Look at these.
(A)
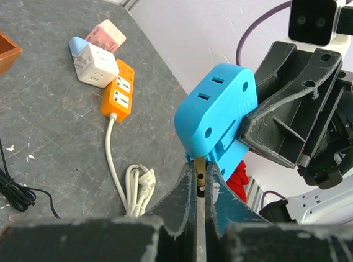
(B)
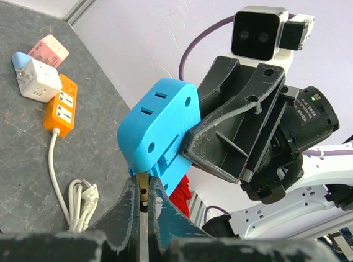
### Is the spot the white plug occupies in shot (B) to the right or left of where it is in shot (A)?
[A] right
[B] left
[B] left

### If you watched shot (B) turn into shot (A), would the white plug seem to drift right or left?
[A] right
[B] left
[A] right

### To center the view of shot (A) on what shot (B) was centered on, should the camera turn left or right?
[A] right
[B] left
[A] right

